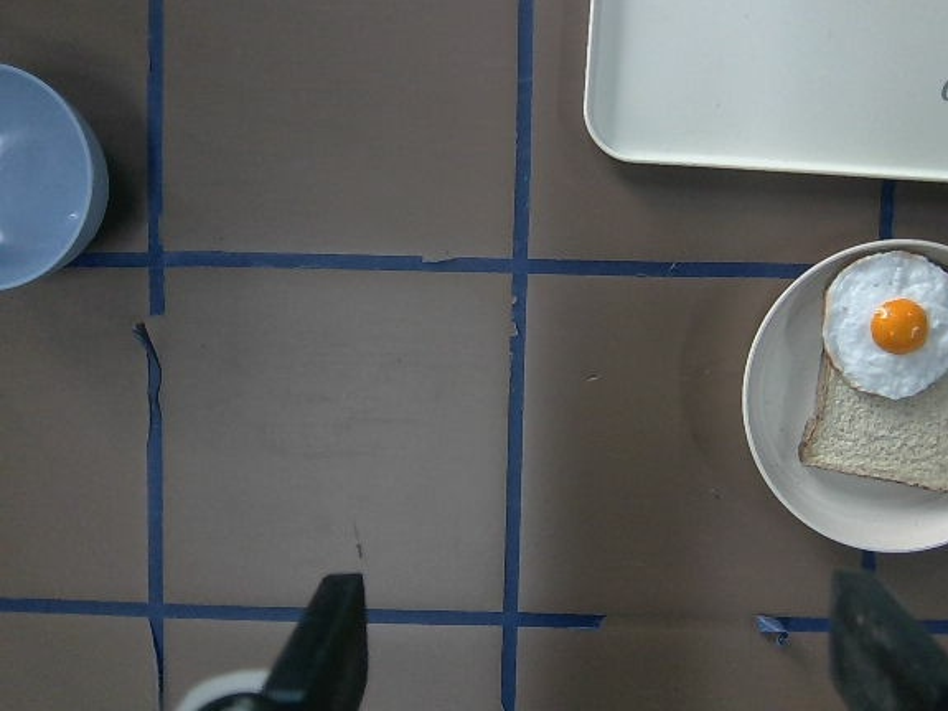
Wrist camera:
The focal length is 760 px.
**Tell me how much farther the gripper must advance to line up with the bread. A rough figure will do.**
0.33 meters

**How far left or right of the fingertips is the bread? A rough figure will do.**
right: 0.24 meters

